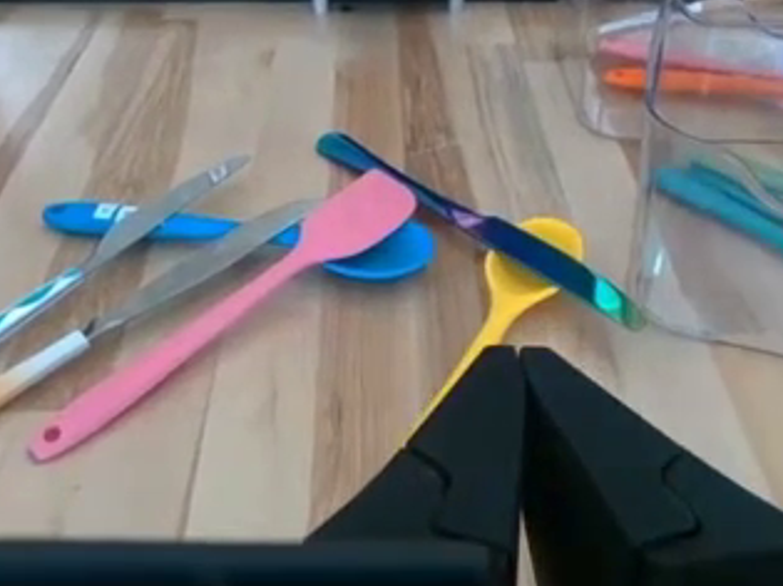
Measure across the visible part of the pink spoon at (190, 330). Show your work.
Physical size ≈ 19.7 cm
Endpoints: (41, 431), (404, 186)
Size in pixels = √((404 - 41)² + (431 - 186)²) = 438 px
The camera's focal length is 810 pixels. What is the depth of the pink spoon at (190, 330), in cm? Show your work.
Depth = focal length × physical size / size in pixels = 810 × 19.7 / 438 = 36.4 cm
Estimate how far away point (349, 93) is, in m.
0.534
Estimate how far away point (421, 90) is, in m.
0.540
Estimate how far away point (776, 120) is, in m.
0.523
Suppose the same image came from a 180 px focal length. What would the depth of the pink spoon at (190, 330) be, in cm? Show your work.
Depth = focal length × physical size / size in pixels = 180 × 19.7 / 438 = 8.1 cm
